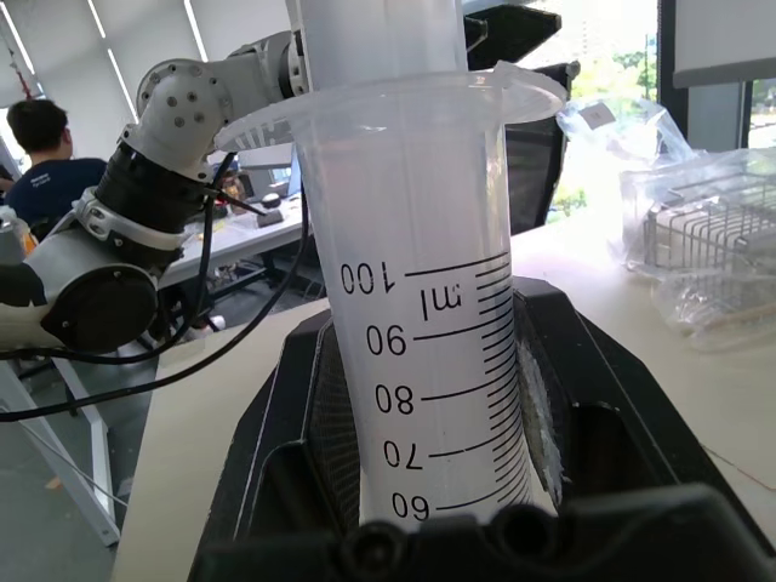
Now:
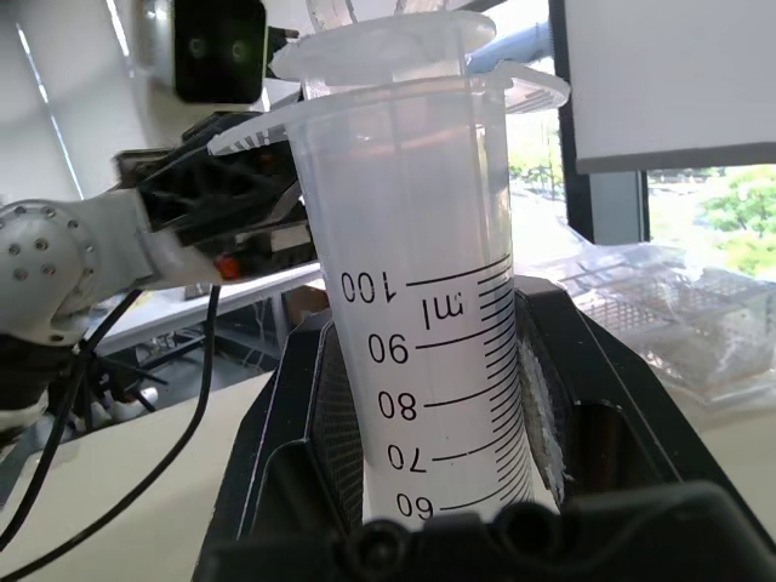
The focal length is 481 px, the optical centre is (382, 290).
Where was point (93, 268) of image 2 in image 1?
hidden
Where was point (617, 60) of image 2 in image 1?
out of view
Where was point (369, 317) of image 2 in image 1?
moved
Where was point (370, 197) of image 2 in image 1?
moved
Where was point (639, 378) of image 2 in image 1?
on the gripper
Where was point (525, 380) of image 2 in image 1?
on the gripper
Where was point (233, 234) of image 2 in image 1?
hidden
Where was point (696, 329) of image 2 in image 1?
out of view
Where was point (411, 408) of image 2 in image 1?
moved
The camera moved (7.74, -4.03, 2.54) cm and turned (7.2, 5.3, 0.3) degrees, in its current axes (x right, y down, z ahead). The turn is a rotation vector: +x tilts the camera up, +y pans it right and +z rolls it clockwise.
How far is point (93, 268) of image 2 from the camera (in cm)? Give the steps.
Same point in image 1: hidden, so can't triangulate
Depth ~ 21.7 cm
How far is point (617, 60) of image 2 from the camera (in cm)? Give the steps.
Same point in image 1: out of view, so can't triangulate
Depth ~ 56.9 cm
